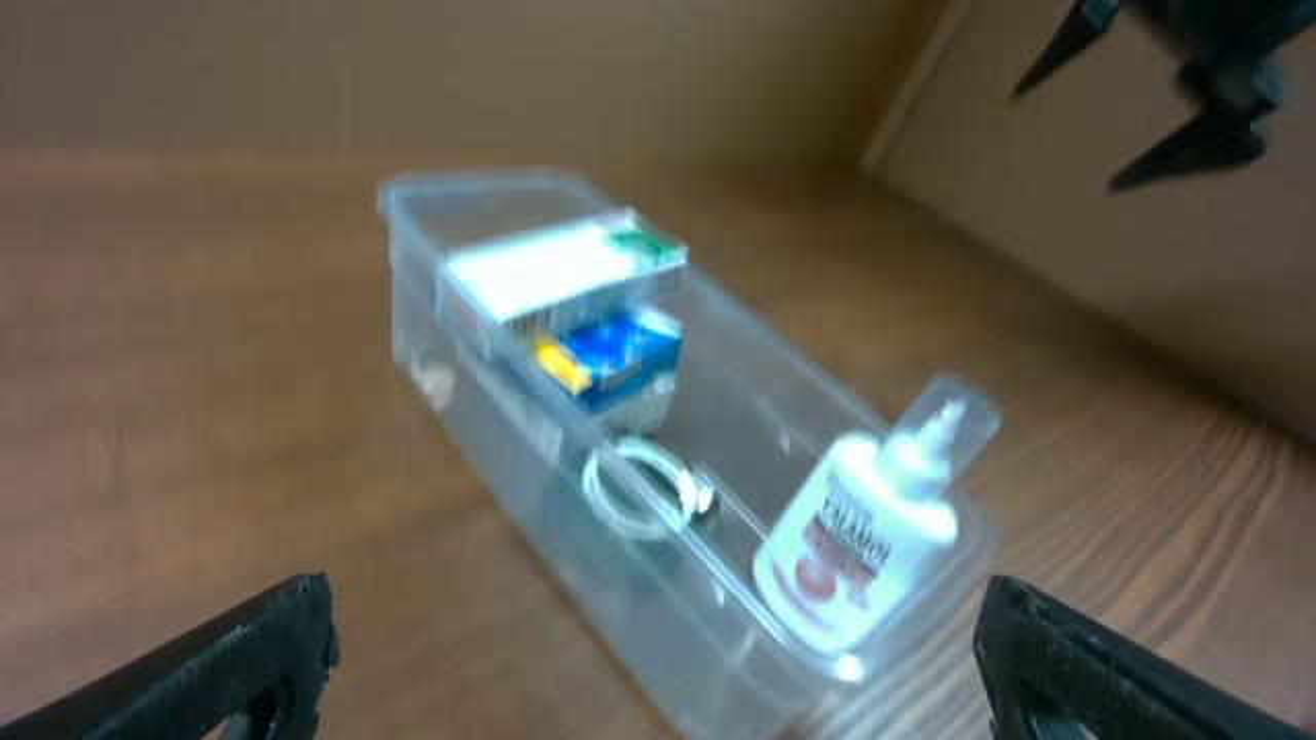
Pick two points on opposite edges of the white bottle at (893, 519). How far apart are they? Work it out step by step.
Actual size ≈ 5.8 cm
Opposite edges: (819, 465), (937, 551)
Size in the image = √((937 - 819)² + (551 - 465)²) = 146 px
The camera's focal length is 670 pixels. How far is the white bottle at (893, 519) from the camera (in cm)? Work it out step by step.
Depth = focal length × actual size / size in the image = 670 × 5.8 / 146 = 26.6 cm
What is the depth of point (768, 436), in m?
0.358
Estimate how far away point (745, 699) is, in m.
0.235
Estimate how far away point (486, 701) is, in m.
0.254
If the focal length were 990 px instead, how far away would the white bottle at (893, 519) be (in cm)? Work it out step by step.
Depth = focal length × actual size / size in the image = 990 × 5.8 / 146 = 39.3 cm
